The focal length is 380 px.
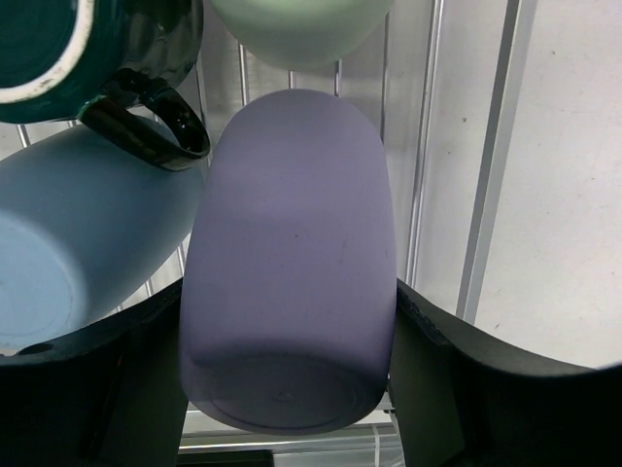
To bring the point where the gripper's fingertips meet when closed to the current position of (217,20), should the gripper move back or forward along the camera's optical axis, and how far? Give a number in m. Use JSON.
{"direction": "forward", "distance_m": 0.070}

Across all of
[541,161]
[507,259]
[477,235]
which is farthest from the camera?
[507,259]

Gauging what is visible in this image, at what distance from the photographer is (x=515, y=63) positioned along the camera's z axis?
0.236 metres

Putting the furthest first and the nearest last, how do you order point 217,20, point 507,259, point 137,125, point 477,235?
point 507,259 > point 217,20 > point 477,235 > point 137,125

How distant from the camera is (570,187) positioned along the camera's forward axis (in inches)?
10.76

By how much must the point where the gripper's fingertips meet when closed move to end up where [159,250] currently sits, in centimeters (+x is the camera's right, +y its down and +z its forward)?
(-5.7, -1.2, 0.9)

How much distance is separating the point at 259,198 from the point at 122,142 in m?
0.062

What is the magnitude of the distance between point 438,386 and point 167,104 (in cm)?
15.4

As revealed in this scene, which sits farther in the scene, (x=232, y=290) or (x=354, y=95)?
(x=354, y=95)

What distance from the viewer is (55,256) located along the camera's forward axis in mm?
110

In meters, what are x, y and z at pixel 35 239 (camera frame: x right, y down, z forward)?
(-0.079, 0.001, 0.108)

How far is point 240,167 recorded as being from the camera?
0.375ft

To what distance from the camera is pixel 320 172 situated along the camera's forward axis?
0.361 ft

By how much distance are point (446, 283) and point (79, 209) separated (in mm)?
262

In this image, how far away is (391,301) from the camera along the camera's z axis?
106 millimetres

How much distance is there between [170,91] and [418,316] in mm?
140

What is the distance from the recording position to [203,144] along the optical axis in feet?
0.571

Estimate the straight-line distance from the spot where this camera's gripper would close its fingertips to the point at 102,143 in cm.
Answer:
9.4

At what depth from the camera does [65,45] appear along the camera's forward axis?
0.343ft

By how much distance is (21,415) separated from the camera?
0.179ft

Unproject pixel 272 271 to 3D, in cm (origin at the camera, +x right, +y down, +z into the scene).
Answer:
(-0.9, 0.9, 9.3)

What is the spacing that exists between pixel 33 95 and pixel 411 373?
0.135 m

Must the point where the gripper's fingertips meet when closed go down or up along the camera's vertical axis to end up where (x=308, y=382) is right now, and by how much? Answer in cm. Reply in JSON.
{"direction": "down", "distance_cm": 1.9}

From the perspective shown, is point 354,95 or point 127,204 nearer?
point 127,204

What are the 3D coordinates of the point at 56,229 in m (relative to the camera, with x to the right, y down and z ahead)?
(-0.075, -0.002, 0.111)

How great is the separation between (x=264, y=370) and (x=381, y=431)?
0.327 metres

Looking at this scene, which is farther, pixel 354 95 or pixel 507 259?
pixel 507 259
